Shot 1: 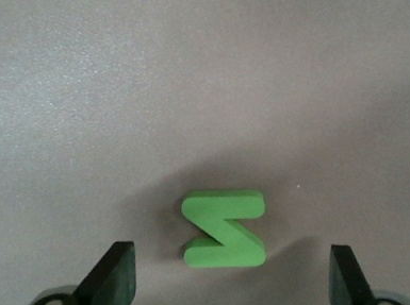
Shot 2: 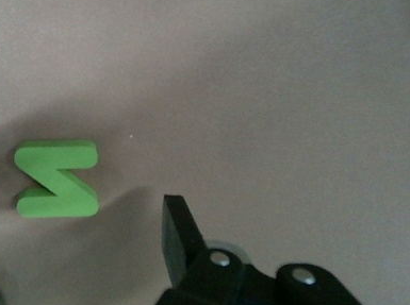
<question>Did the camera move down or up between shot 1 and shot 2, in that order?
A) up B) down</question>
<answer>B)</answer>
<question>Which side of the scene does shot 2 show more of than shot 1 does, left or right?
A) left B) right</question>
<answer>B)</answer>
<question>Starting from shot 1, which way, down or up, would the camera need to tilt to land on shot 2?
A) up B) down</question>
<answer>B)</answer>
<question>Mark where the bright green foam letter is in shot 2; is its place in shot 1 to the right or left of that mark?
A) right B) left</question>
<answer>A)</answer>
